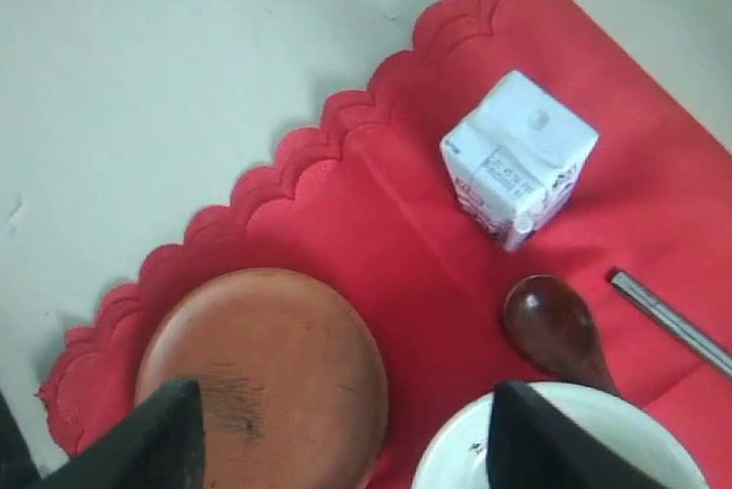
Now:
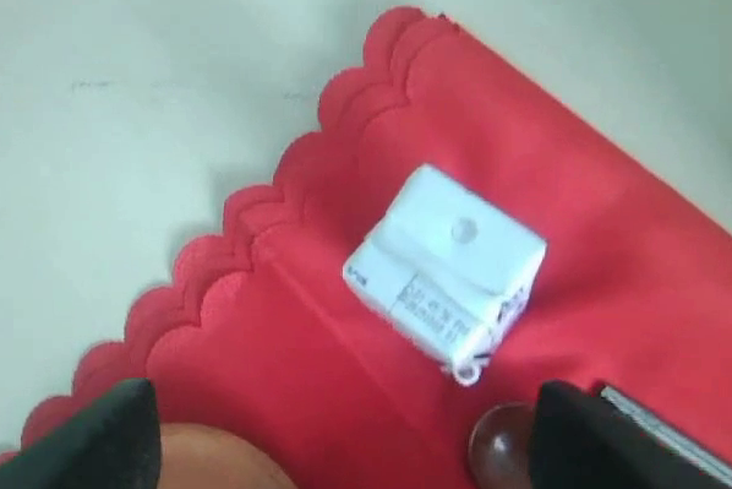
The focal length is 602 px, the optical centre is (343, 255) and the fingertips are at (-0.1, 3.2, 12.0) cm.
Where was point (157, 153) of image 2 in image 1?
[267, 56]
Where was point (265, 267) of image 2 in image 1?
[352, 158]
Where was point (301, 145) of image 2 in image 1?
[395, 60]
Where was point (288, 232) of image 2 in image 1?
[376, 130]
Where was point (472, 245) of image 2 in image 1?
[543, 131]
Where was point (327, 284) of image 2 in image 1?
[404, 175]
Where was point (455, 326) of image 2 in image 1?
[522, 187]
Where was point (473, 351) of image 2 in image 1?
[531, 208]
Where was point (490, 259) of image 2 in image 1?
[555, 141]
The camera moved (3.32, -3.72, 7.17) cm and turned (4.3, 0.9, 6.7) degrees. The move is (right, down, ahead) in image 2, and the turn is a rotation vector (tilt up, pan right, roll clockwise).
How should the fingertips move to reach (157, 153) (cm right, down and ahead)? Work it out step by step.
Match in image 1: (267, 56)
Lens distortion: small
Corrected for the turn = (267, 56) rotated by (-4.3, -0.9, -6.7) degrees = (239, 115)
Parallax in x = 239 - 157 = 82 px
Pixels from centre = 239 - 343 = -104 px
Depth = (focal length · move right - pixels from centre · move ahead) / parallax = (602 · 3.32 - (-104) · 7.17) / 82 = (1998.64 - (-745.68)) / 82 = 2744.32 / 82 = 33.5 cm
Right of the camera = (x - centre x) · depth / focal length = (157 - 343) · 33.5 / 602 = -10.4 cm
Down from the camera = (y - centre y) · depth / focal length = (153 - 255) · 33.5 / 602 = -5.7 cm
Offset = (right, down, depth) - fingertips = (-10.4, -5.7, 33.5) - (-0.1, 3.2, 12.0) = (-10.3, -8.9, 21.5) cm
If I closed now, would that point be between the fingertips? no
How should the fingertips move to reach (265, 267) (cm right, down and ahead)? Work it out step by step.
Match in image 1: (352, 158)
Lens distortion: small
Corrected for the turn = (352, 158) rotated by (-4.3, -0.9, -6.7) degrees = (334, 204)
Parallax in x = 334 - 265 = 69 px
Pixels from centre = 334 - 343 = -9 px
Depth = (focal length · move right - pixels from centre · move ahead) / parallax = (602 · 3.32 - (-9) · 7.17) / 69 = (1998.64 - (-64.53)) / 69 = 2063.17 / 69 = 29.9 cm
Right of the camera = (x - centre x) · depth / focal length = (265 - 343) · 29.9 / 602 = -3.9 cm
Down from the camera = (y - centre y) · depth / focal length = (267 - 255) · 29.9 / 602 = 0.6 cm
Offset = (right, down, depth) - fingertips = (-3.9, 0.6, 29.9) - (-0.1, 3.2, 12.0) = (-3.8, -2.6, 17.9) cm
If I closed now, would that point be between the fingertips? no
